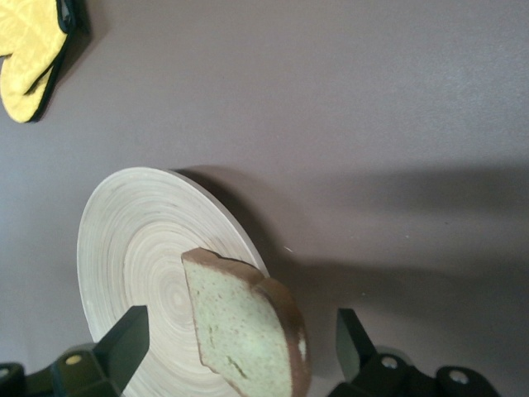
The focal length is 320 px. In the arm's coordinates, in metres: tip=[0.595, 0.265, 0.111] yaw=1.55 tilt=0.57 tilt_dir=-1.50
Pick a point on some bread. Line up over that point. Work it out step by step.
Bread: at (249, 320)
Spot straight below the gripper: (328, 253)
Gap right in the picture ≈ -0.038 m
Gap up in the picture ≈ -0.041 m
Picture right, in the arm's axes = (cos(yaw), sin(yaw)) = (cos(1.55), sin(1.55)) = (0.021, 1.000)
Picture up, in the arm's axes = (-sin(yaw), cos(yaw)) = (-1.000, 0.021)
Move = gap right × picture right + gap up × picture up = -0.038 × (0.021, 1.000) + (-0.041) × (-1.000, 0.021) = (0.040, -0.039) m
Target = tip + move = (0.595, 0.265) + (0.040, -0.039) = (0.635, 0.226) m
Length of the move = √(0.040² + (-0.039)²) = 0.056 m
Lined up to begin with (within 0.02 m)? 0.056 ≥ 0.02, so no
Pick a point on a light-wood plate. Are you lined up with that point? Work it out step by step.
Light-wood plate: at (145, 215)
Spot straight below the gripper: (328, 253)
Gap right in the picture ≈ -0.197 m
Gap up in the picture ≈ 0.015 m
Picture right, in the arm's axes = (cos(yaw), sin(yaw)) = (cos(1.55), sin(1.55)) = (0.021, 1.000)
Picture up, in the arm's axes = (-sin(yaw), cos(yaw)) = (-1.000, 0.021)
Move = gap right × picture right + gap up × picture up = -0.197 × (0.021, 1.000) + 0.015 × (-1.000, 0.021) = (-0.019, -0.197) m
Target = tip + move = (0.595, 0.265) + (-0.019, -0.197) = (0.576, 0.068) m
Length of the move = √((-0.019)² + (-0.197)²) = 0.198 m
Lined up (within 0.02 m)? 0.198 ≥ 0.02, so no
